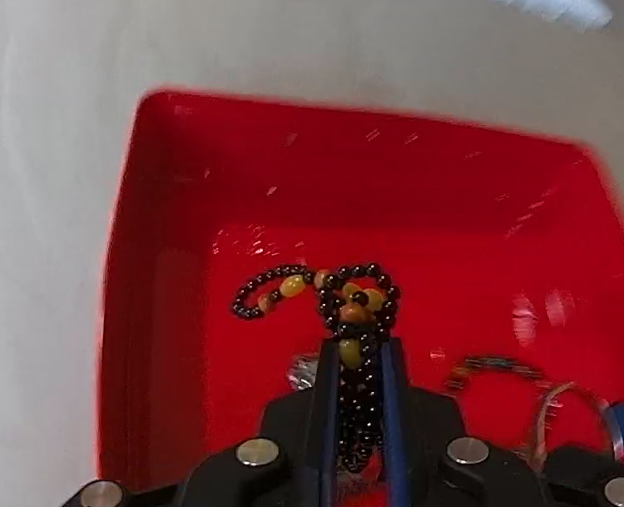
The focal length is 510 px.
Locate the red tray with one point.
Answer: x=160, y=187
